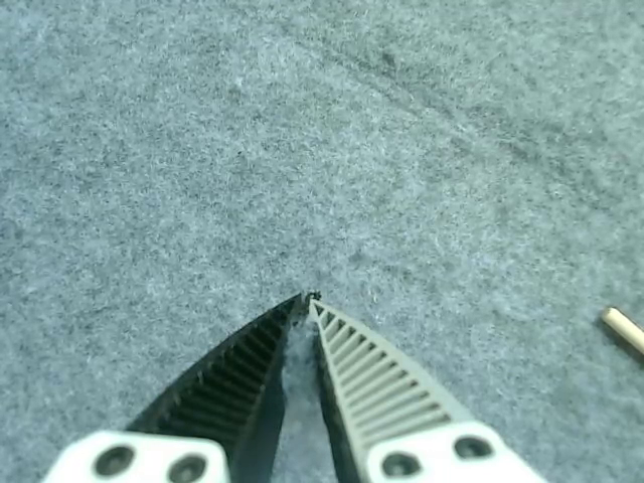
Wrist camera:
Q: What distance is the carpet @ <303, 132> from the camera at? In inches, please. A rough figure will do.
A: I'd estimate 7 in.
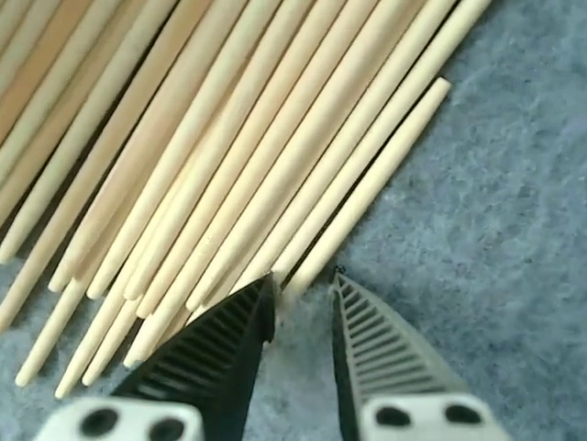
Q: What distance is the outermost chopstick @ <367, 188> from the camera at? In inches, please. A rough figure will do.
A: I'd estimate 4 in.
